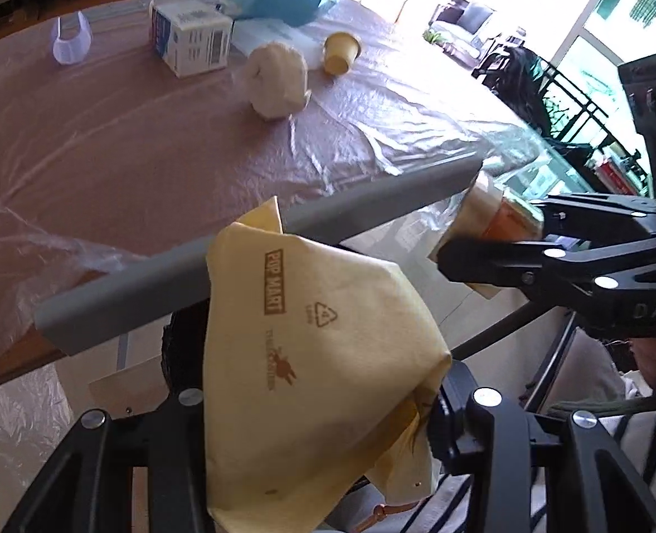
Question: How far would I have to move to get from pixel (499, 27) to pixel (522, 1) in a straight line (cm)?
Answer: 36.9 cm

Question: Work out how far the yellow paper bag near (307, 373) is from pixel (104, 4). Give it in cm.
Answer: 52.1 cm

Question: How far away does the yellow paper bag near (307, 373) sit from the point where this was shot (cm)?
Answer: 6.8 cm

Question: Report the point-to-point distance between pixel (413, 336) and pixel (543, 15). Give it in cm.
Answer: 328.9 cm

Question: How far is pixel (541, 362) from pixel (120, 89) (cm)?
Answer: 139.6 cm

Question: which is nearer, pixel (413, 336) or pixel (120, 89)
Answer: pixel (413, 336)

